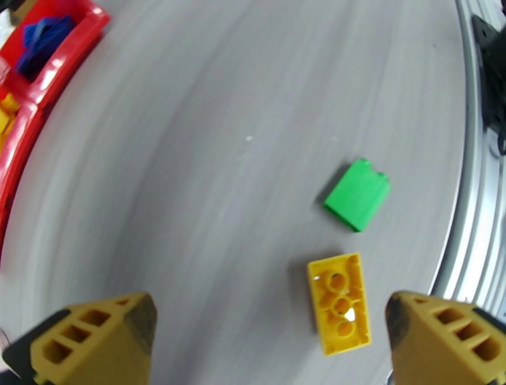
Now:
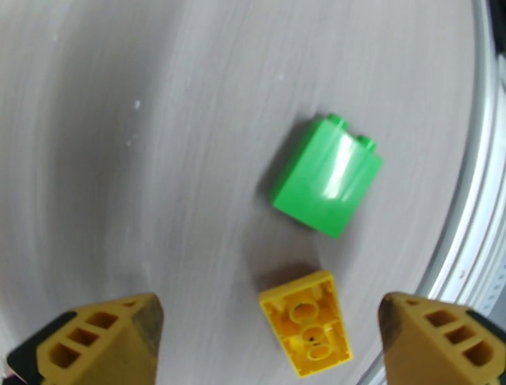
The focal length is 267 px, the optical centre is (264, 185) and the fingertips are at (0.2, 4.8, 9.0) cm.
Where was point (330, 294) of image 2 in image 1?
[357, 270]
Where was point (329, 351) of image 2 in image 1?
[353, 330]
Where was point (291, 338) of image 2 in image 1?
[325, 309]
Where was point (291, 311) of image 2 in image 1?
[329, 279]
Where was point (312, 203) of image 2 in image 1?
[349, 206]
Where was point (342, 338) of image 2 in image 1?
[364, 316]
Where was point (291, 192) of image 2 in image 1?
[337, 196]
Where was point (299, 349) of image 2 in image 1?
[329, 322]
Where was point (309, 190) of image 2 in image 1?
[347, 197]
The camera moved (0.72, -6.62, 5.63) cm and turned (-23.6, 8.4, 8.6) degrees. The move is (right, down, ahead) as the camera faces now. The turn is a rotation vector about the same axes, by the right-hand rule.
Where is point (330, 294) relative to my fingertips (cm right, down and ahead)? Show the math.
In image 1: (357, 270)
Lens distortion: small
Corrected for the turn = (357, 270) rotated by (23.6, -8.4, -8.6) degrees = (315, 145)
Disparity in y = 145 - 294 = -149 px
Pixels from centre = 145 - 185 = -40 px
Depth = (focal length * move down - pixels from centre * move ahead) / disparity = (267 * (-6.62) - (-40) * 5.63) / (-149) = (-1767.54 - (-225.2)) / (-149) = -1542.34 / (-149) = 10.4 cm
Right of the camera ~ 2.8 cm
Down from the camera ~ 4.6 cm
From the fingertips = (right, down, depth) - fingertips = (2.8, 4.6, 10.4) - (0.2, 4.8, 9.0) = (2.6, -0.2, 1.4) cm
Is that point where the fingertips would close? maybe
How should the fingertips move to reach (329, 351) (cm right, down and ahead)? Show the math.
In image 1: (353, 330)
Lens distortion: small
Corrected for the turn = (353, 330) rotated by (23.6, -8.4, -8.6) degrees = (314, 196)
Disparity in y = 196 - 351 = -155 px
Pixels from centre = 196 - 185 = 11 px
Depth = (focal length * move down - pixels from centre * move ahead) / disparity = (267 * (-6.62) - 11 * 5.63) / (-155) = (-1767.54 - 61.93) / (-155) = -1829.47 / (-155) = 11.8 cm
Right of the camera ~ 3.5 cm
Down from the camera ~ 9.0 cm
From the fingertips = (right, down, depth) - fingertips = (3.5, 9.0, 11.8) - (0.2, 4.8, 9.0) = (3.3, 4.2, 2.8) cm
Is that point where the fingertips would close? no
